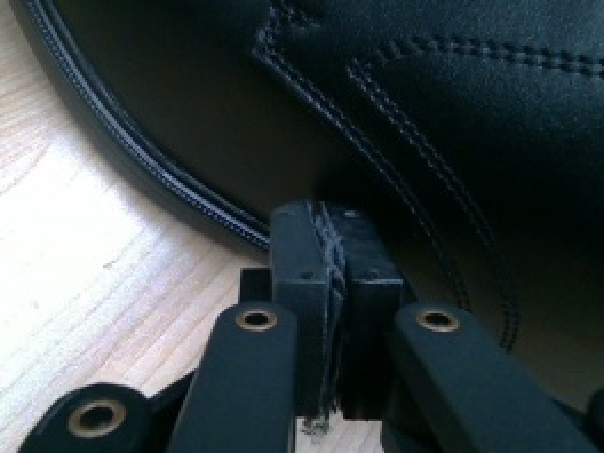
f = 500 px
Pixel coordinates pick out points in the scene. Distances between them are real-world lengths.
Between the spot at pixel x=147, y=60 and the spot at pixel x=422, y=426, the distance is 3.8 inches.
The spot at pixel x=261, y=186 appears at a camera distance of 4.2 inches.
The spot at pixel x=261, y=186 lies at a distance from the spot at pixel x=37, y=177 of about 2.5 inches.
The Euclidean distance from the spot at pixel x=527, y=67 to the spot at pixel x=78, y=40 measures 4.0 inches.
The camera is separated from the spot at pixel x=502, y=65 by 3.4 inches.
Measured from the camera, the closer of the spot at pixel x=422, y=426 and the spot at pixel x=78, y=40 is the spot at pixel x=422, y=426.
